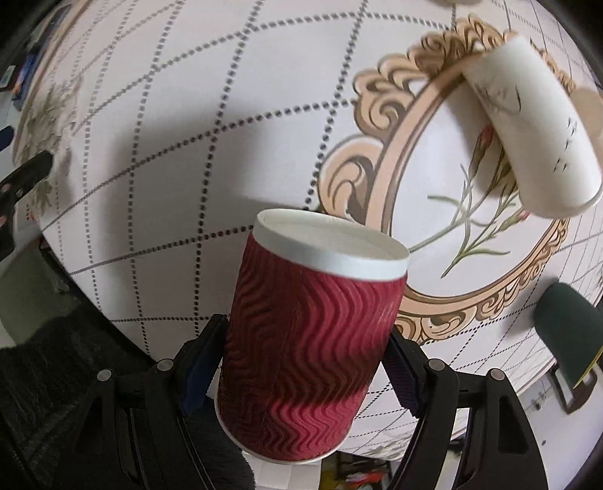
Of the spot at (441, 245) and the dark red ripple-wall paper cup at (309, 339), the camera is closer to the dark red ripple-wall paper cup at (309, 339).
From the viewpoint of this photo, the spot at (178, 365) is 0.07 meters away.
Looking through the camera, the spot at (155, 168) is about 0.10 meters away.
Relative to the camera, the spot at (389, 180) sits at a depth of 0.10 meters.
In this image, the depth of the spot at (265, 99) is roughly 0.09 meters.
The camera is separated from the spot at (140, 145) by 0.10 meters.
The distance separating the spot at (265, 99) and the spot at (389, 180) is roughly 0.07 meters.
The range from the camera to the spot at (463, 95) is 0.08 meters.
